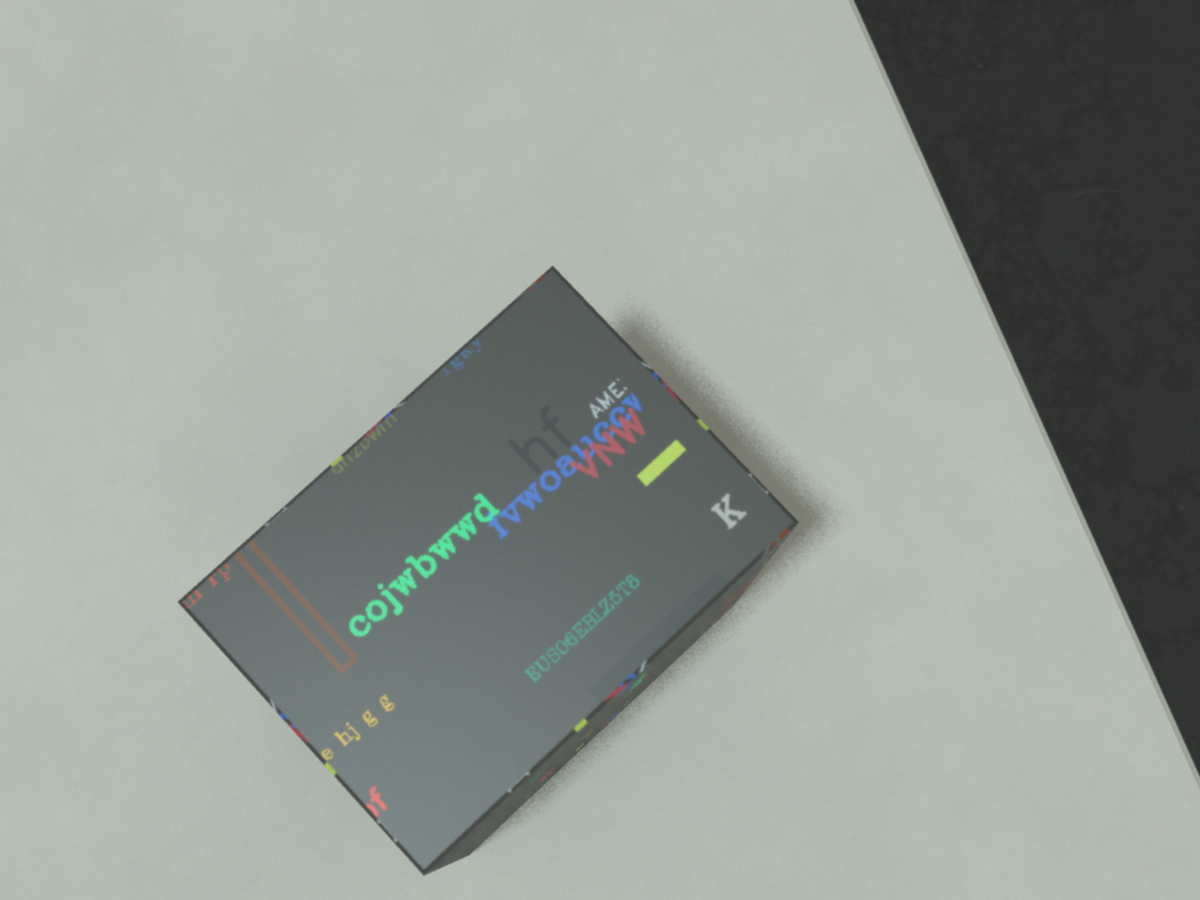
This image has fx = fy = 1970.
**Question:** How far off is point (329, 701) from whoever took this picture (millimetres)? A rough figure will do.
**Answer:** 351

**Question:** Compute the depth of the box at (491, 573) in camera coordinates. Give it in millimetres. A rough figure will do.
**Answer:** 356

**Question:** Of point (1172, 865) and point (785, 536), which sits deeper in the scene?
**Answer:** point (1172, 865)

**Question:** Hey, which is nearer the camera, point (370, 515) or point (1147, 152)?
**Answer:** point (370, 515)

**Question:** Point (393, 125) is less than 900 mm from camera, true?
**Answer:** yes

**Question:** In this picture, how far from the camera is point (680, 635) (millimetres)? A rough figure will do.
**Answer:** 361

